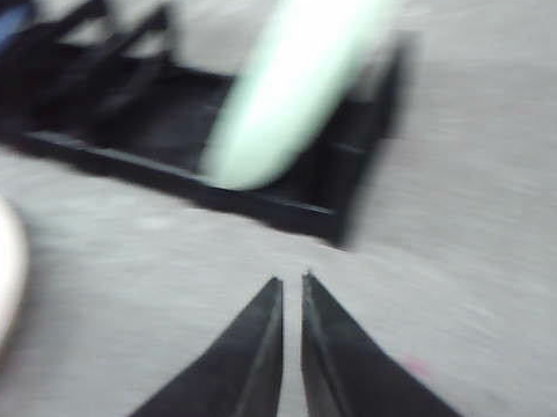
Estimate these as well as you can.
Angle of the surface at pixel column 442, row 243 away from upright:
90°
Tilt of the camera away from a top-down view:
41°
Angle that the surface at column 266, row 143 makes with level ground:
74°
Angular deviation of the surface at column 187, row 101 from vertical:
88°
